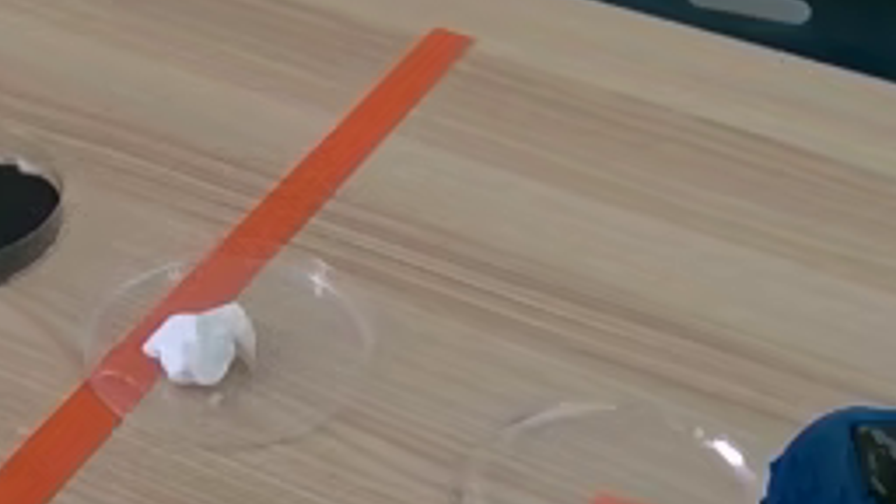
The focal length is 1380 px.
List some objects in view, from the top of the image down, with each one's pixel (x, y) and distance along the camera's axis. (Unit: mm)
- clear petri dish: [316, 337]; 452 mm
- white crumpled piece: [201, 351]; 425 mm

